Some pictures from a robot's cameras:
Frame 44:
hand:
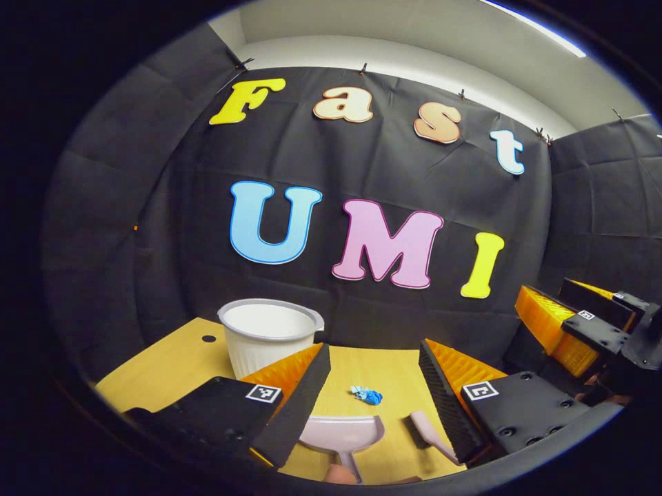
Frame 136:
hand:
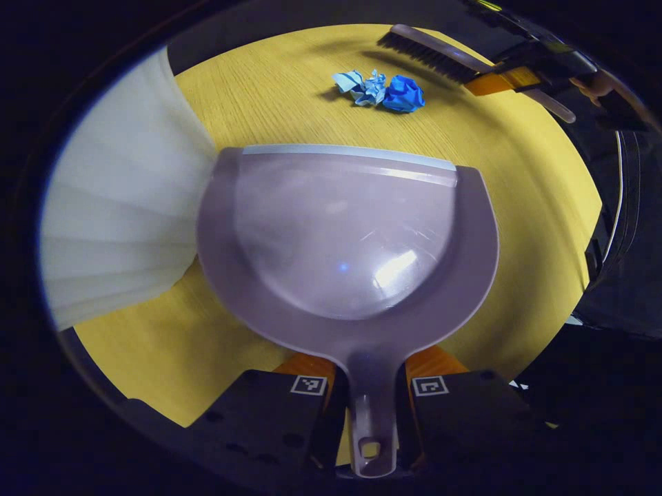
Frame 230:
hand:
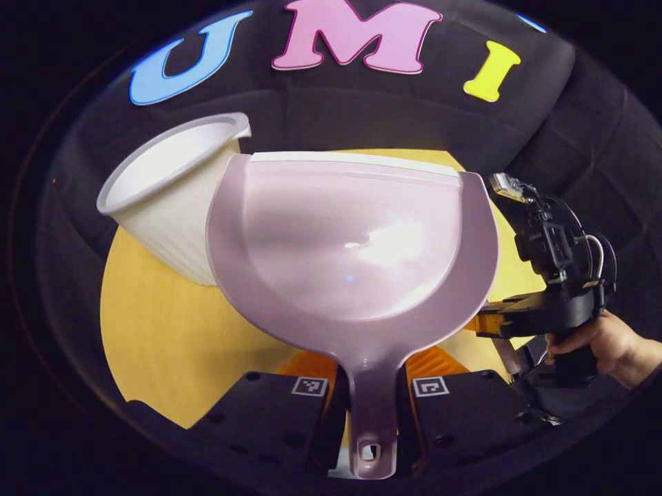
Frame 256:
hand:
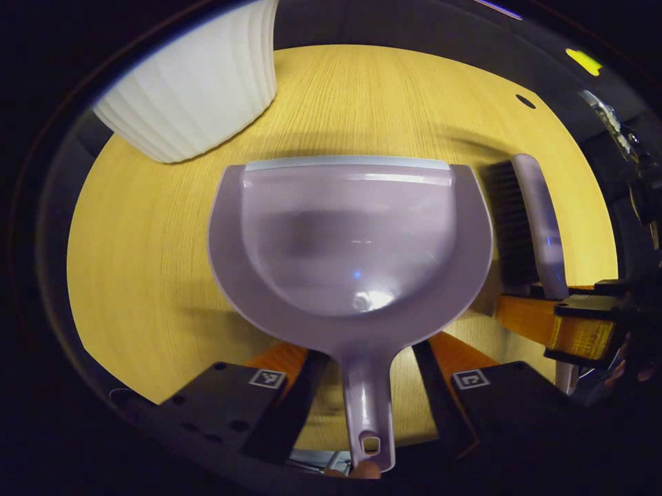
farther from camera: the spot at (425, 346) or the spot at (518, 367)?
The spot at (425, 346).

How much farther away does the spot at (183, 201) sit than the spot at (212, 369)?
About 3.1 inches.

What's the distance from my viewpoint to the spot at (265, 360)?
About 3.7 inches.

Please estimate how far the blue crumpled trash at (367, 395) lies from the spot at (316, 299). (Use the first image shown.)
About 16.4 inches.

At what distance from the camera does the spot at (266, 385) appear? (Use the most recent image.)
About 2.7 inches.

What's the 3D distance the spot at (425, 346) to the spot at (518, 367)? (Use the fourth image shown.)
About 2.1 inches.

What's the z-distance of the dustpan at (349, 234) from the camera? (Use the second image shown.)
About 5.8 inches.

